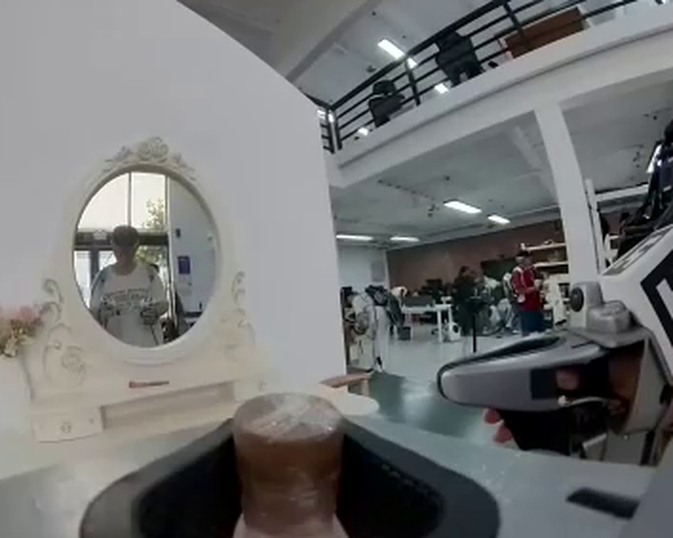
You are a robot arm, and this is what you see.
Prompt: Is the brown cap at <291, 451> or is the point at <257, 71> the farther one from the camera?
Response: the point at <257, 71>

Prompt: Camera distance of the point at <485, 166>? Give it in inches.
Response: 154.9 in

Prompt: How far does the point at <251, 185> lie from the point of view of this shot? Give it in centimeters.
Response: 105.4 cm

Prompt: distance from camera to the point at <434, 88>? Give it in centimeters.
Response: 316.8 cm

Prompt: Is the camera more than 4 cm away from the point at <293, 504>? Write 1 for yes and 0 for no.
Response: 1

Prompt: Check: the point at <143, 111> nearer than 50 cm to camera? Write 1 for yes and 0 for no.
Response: 0

